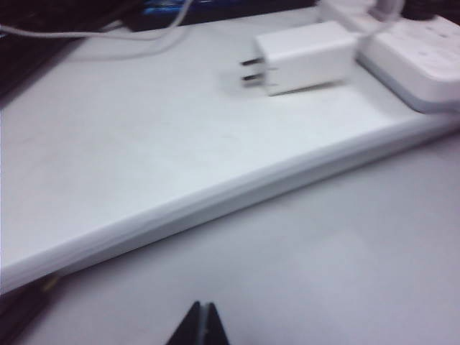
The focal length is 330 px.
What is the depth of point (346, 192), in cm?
24.1
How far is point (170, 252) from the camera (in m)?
0.205
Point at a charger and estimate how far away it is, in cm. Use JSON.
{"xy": [310, 55], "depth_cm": 23.4}
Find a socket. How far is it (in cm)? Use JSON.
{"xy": [412, 57], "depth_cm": 23.3}
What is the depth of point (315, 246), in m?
0.209
